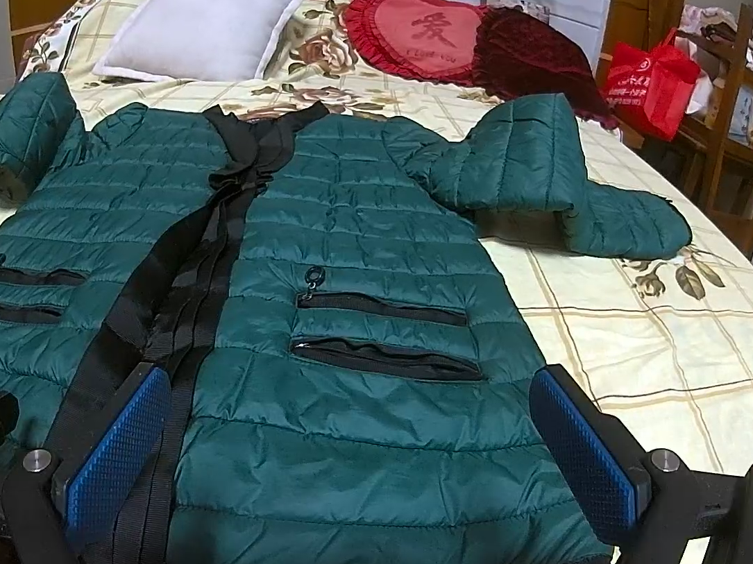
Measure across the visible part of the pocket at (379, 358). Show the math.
Actual size ≈ 11.1 cm
Endpoints: (291, 345), (481, 373)
Size in pixels = √((481 − 291)² + (373 − 345)²) = 192 px
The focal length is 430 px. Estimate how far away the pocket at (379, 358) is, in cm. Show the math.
Depth = focal length × actual size ÷ size in pixels = 430 × 11.1 ÷ 192 = 24.9 cm
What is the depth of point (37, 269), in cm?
26.9
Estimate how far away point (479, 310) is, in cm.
27.9
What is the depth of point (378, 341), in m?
0.25
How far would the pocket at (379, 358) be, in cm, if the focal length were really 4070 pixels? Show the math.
Depth = focal length × actual size ÷ size in pixels = 4070 × 11.1 ÷ 192 = 235.3 cm
